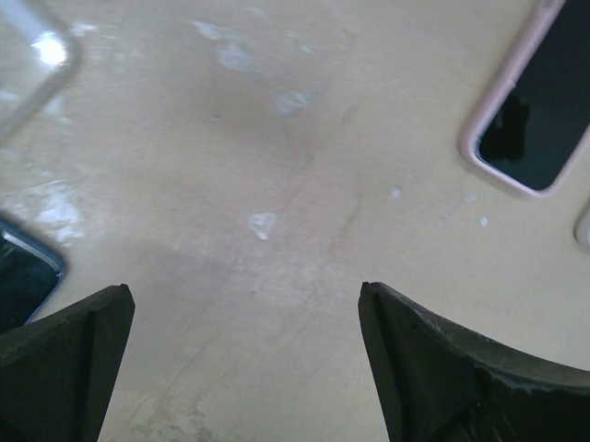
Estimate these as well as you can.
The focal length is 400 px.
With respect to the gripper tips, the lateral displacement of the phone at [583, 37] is 7.4 in to the right.
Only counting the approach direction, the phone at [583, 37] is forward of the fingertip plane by 5.8 in.
